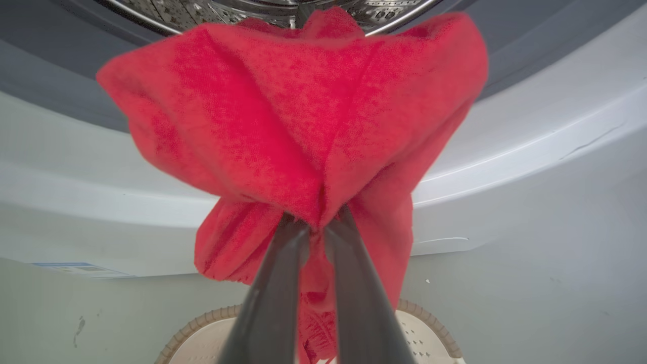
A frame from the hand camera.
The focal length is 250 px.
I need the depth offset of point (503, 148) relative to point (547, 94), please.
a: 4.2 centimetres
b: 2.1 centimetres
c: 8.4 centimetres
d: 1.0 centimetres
a: 4.2 centimetres

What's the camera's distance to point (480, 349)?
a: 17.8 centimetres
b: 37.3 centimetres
b: 37.3 centimetres

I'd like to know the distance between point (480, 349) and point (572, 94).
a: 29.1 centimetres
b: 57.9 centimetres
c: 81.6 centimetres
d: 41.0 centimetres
d: 41.0 centimetres

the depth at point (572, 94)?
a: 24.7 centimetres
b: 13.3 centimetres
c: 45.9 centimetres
b: 13.3 centimetres

